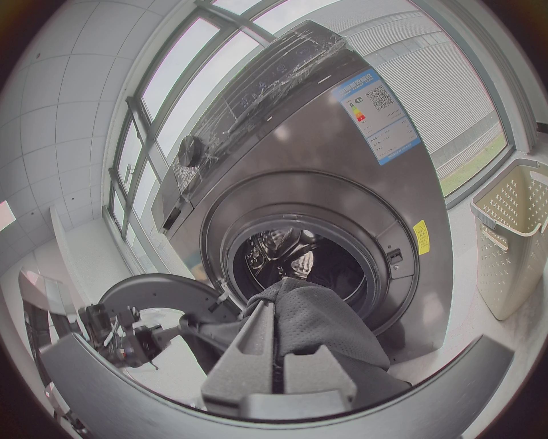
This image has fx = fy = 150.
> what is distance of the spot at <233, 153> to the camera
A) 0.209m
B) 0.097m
A
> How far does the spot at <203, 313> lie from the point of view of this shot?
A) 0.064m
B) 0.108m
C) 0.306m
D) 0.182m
C
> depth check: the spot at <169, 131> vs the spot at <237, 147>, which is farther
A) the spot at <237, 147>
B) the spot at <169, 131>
B
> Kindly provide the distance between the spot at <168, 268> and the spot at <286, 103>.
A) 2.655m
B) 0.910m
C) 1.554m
A
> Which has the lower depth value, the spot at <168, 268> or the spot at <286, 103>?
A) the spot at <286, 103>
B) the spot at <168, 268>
A
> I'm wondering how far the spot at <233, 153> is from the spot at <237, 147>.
0.011m.
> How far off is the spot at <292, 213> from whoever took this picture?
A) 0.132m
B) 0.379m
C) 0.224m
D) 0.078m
C
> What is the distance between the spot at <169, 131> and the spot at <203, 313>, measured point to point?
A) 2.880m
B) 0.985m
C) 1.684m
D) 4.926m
C
